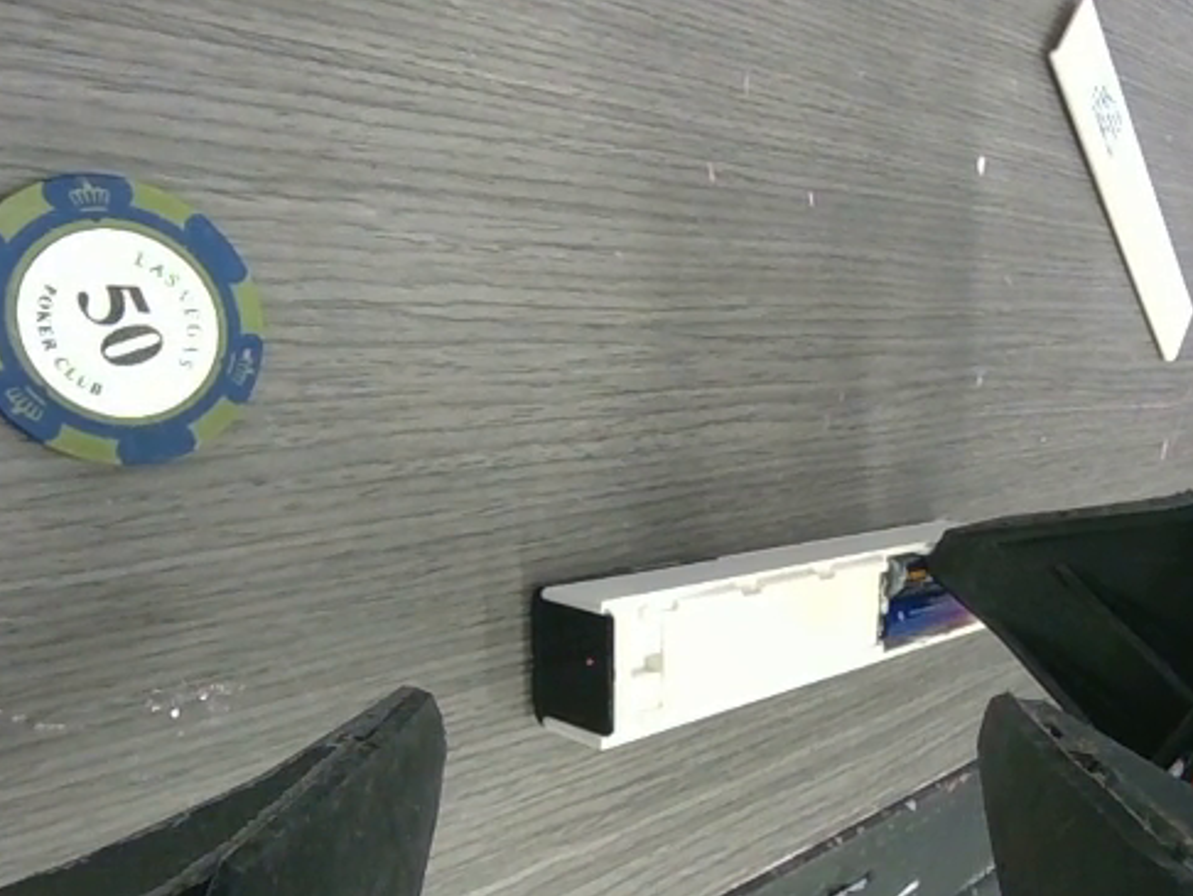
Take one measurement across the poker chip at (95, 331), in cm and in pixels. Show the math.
Real size: about 3.9 cm
Edges: (9, 418), (206, 220)
Size in the image = sqrt((206 - 9)^2 + (418 - 220)^2) = 279 px
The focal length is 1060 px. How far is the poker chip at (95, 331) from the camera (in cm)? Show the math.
Depth = focal length * real size / size in the image = 1060 * 3.9 / 279 = 14.8 cm
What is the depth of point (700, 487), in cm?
24.4
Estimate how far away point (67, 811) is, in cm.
15.5
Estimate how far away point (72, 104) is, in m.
0.142
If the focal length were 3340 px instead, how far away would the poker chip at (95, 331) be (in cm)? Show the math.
Depth = focal length * real size / size in the image = 3340 * 3.9 / 279 = 46.7 cm
